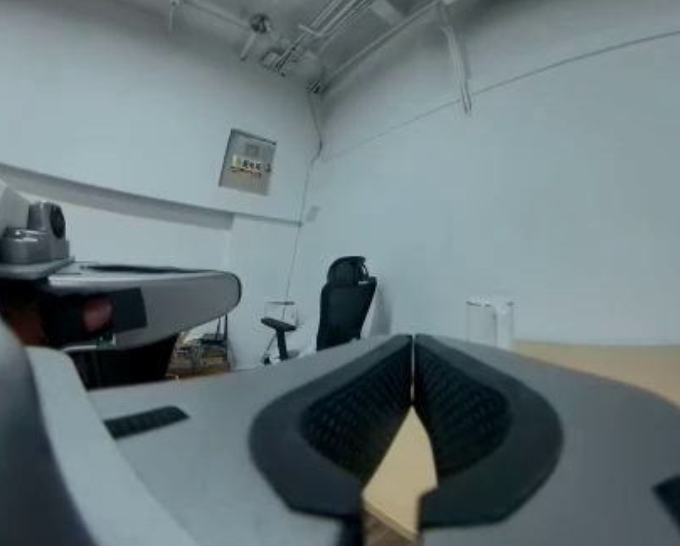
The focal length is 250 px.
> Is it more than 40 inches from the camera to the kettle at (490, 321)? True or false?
false
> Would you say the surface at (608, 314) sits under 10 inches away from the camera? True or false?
false
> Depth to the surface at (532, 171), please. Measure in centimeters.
The surface at (532, 171) sits about 82.5 centimeters away.
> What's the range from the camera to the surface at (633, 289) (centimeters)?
I'd say 53.8 centimeters.
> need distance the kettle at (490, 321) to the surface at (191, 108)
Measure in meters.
Around 2.402 meters, point to point.
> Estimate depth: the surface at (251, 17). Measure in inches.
50.4 inches or so.
